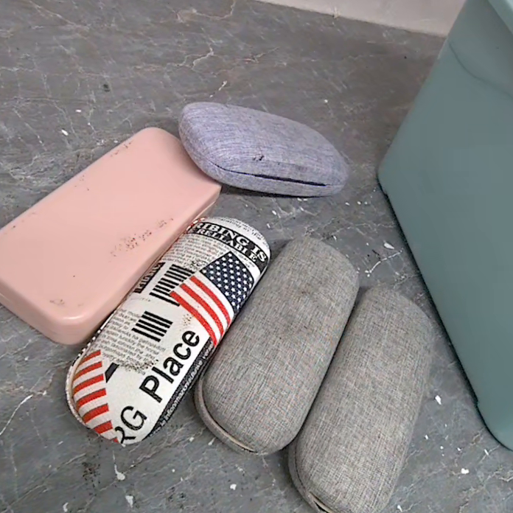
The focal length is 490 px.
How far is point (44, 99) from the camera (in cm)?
37.6
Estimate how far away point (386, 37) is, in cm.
64.4
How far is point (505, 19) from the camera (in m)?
0.302
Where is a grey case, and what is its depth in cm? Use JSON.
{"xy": [258, 387], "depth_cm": 26.7}
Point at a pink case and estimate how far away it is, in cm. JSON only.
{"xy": [71, 254], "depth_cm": 27.7}
